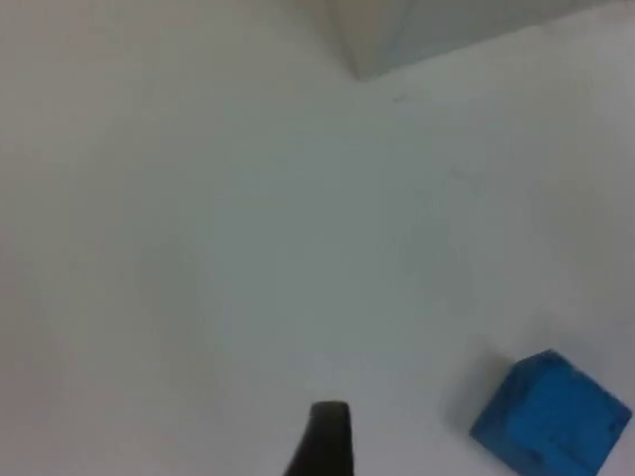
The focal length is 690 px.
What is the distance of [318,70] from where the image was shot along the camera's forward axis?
440 mm

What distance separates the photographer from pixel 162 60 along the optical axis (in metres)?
0.433

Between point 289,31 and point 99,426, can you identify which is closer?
point 99,426

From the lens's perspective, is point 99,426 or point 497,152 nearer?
point 99,426

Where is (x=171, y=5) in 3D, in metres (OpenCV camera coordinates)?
(-0.092, -0.148, 0.447)

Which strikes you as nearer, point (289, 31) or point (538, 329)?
point (538, 329)

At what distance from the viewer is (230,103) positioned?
427mm

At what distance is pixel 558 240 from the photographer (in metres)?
0.414

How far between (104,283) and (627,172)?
318mm

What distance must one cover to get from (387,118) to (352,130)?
24 mm

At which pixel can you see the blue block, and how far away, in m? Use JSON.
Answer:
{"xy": [551, 422], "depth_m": 0.327}

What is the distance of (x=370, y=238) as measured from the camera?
406 millimetres

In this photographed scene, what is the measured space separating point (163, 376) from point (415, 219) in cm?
16.9

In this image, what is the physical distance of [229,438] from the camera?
0.363m

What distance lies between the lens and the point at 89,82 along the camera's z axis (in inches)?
16.71

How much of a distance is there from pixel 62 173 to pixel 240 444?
185 mm

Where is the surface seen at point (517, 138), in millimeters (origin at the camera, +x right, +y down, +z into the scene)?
(124, -61, 435)

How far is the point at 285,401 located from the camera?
1.220 feet
